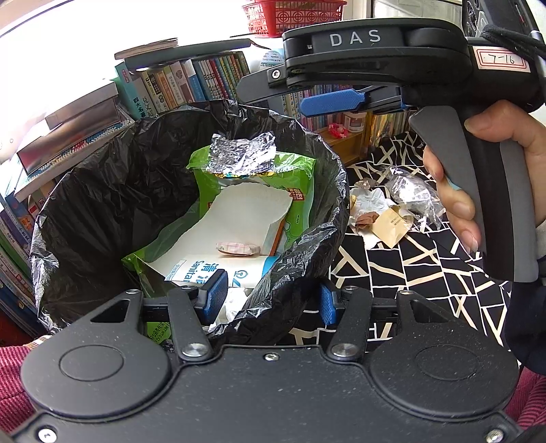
Q: If you stretched a string from the green packet located at x=300, y=184 straight to the black bag located at x=102, y=204, how long would it be?
(A) 374 mm (B) 221 mm
A: B
Q: Is the surface at x=150, y=95 further away from the camera than the black bag located at x=102, y=204?
(A) No (B) Yes
A: B
Q: Where along the depth axis is the surface at x=328, y=121, counting from the camera?
(A) 298 mm (B) 573 mm
A: B
Q: In this picture, how far from the camera is the green packet located at x=300, y=184?
(A) 81 mm (B) 242 mm (C) 417 mm (D) 140 mm
A: B
Q: How far is the crumpled foil wrapper located at x=238, y=153 from the surface at x=66, y=136?
(A) 344 mm (B) 236 mm
A: B
Q: How far off is the crumpled foil wrapper located at x=238, y=153 from whoever took this picture?
(A) 271 mm (B) 190 mm
A: A
Q: Please tell me the depth of the surface at x=260, y=208 as seen from the camera.
(A) 263 mm (B) 938 mm (C) 496 mm (D) 139 mm
A: A
Q: Which of these is closer to the viewer: the surface at x=134, y=300 or the surface at x=214, y=45?
(A) the surface at x=214, y=45 (B) the surface at x=134, y=300
A: B
